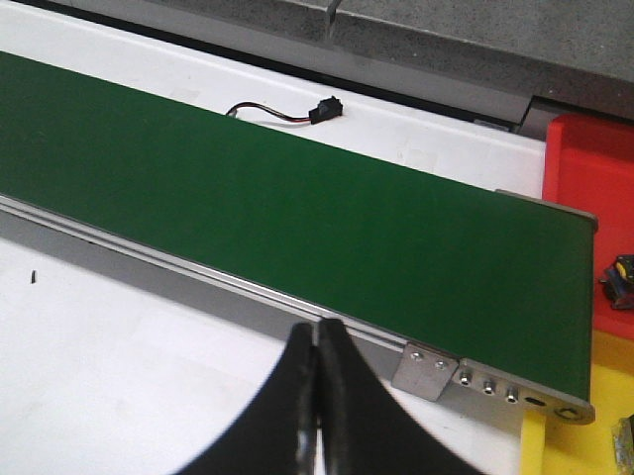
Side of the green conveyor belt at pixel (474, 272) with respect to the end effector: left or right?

Right.

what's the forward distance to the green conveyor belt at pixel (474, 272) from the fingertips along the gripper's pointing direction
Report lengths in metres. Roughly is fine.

0.21 m.

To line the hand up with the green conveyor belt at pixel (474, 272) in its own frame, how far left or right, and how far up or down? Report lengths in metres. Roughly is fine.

0.11 m right, 0.08 m down.

